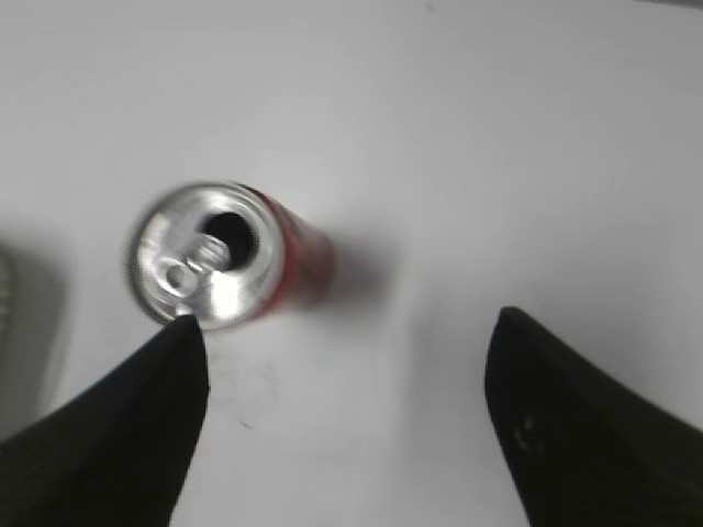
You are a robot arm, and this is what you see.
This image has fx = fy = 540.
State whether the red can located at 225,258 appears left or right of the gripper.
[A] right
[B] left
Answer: B
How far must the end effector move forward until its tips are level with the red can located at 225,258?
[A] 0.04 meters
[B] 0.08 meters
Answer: B
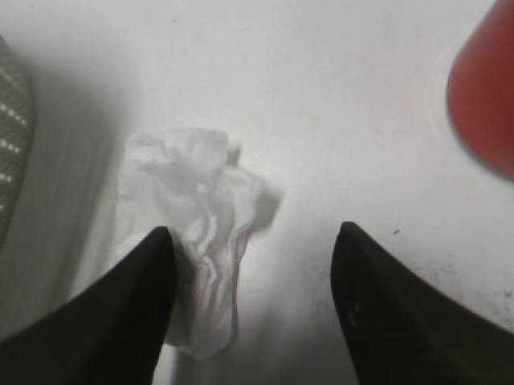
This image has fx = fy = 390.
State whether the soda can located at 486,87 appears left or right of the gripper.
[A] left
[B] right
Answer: B
